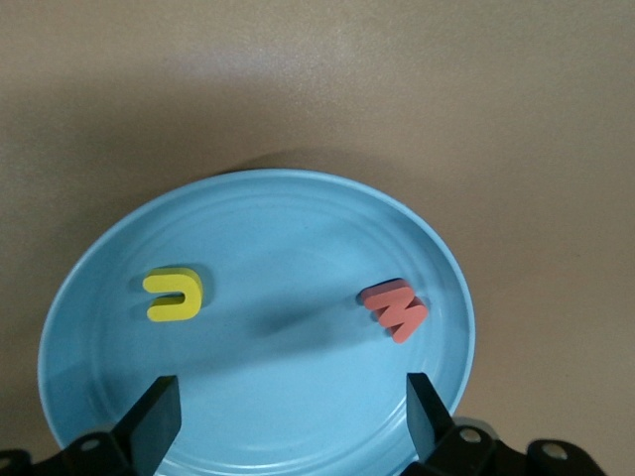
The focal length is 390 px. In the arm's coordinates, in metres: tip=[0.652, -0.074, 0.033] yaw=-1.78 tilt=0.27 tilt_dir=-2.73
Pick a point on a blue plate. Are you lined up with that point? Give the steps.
Blue plate: at (292, 376)
Spot straight below the gripper: (286, 334)
Error right in the picture ~ 0.002 m
Error up in the picture ~ -0.026 m
Picture right, in the arm's axes = (cos(yaw), sin(yaw)) = (cos(-1.78), sin(-1.78)) = (-0.208, -0.978)
Picture up, in the arm's axes = (-sin(yaw), cos(yaw)) = (0.978, -0.208)
Move = error right * picture right + error up * picture up = 0.002 * (-0.208, -0.978) + (-0.026) * (0.978, -0.208) = (-0.026, 0.003) m
Goal = tip + move = (0.652, -0.074) + (-0.026, 0.003) = (0.626, -0.071) m
Distance to move = sqrt((-0.026)**2 + 0.003**2) = 0.026 m
Lined up (within 0.02 m)? 0.026 >= 0.02, so no
